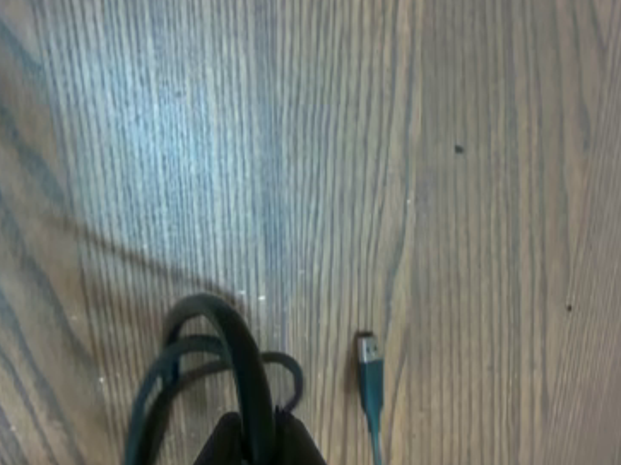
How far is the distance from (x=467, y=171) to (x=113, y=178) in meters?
0.177

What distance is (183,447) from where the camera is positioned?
0.867 feet

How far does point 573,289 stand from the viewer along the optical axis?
1.181 feet

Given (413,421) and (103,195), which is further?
(413,421)

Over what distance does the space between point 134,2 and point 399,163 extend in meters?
0.139

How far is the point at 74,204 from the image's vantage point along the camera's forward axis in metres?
0.211

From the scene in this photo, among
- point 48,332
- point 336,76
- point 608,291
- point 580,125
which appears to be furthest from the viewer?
point 608,291

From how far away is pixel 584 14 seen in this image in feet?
0.981

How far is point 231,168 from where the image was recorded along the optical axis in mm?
236

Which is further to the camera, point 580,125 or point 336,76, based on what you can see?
point 580,125

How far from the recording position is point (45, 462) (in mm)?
235

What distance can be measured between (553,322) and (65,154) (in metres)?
0.304

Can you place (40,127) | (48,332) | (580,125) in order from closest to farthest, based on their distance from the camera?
(40,127) → (48,332) → (580,125)

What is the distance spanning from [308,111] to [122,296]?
11.3 cm

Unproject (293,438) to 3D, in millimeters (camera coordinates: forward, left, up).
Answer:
(82, 3, -31)

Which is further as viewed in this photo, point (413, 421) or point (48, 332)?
point (413, 421)

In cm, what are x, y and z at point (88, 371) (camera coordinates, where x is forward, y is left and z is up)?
(23.3, 9.6, -6.0)

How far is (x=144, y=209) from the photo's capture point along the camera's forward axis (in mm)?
224

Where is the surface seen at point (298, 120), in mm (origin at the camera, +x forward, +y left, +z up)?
(244, 6, 49)

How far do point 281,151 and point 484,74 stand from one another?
113mm

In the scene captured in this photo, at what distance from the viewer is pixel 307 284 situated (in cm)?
27.0

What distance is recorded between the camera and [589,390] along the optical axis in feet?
1.316

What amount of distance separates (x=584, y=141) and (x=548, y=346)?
0.131 metres
